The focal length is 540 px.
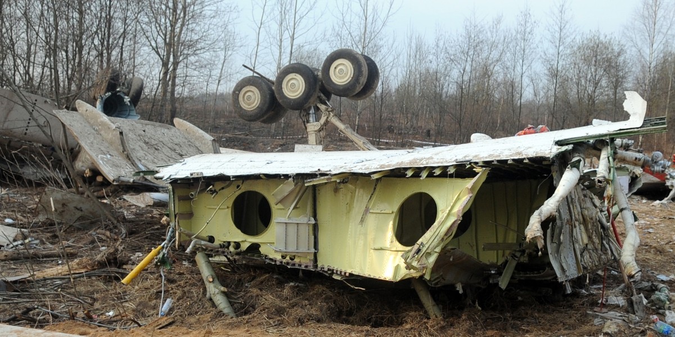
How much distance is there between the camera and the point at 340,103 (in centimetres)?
2225

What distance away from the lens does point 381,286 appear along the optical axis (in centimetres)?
838

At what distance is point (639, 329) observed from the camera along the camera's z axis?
619 centimetres

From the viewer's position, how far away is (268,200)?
8.38m

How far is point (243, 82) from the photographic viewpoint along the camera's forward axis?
1189 cm

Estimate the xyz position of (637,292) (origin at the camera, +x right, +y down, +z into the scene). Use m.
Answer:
(4.45, 1.85, 7.93)

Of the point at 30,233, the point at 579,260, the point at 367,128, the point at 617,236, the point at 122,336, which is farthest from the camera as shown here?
the point at 367,128

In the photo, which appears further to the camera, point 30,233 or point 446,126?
point 446,126

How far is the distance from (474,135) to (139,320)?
588cm

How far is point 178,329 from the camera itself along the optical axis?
21.4 ft

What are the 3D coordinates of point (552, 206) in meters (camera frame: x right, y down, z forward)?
(1.98, 0.36, 4.94)

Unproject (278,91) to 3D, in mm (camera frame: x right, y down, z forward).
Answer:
(-1288, -1678, 11609)

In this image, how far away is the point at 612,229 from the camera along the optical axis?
8930 millimetres

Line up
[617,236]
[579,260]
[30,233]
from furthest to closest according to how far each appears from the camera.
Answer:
1. [30,233]
2. [617,236]
3. [579,260]

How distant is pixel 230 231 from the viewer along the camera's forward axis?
8836mm

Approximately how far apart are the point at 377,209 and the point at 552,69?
24959 mm

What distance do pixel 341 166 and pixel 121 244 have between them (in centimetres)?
530

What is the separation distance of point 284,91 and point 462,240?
5.68m

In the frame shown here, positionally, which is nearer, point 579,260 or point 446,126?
point 579,260

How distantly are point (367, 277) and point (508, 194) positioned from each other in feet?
7.88

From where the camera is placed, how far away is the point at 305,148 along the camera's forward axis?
10.5 m

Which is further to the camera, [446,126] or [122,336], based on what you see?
[446,126]

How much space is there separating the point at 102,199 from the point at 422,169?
10012 millimetres
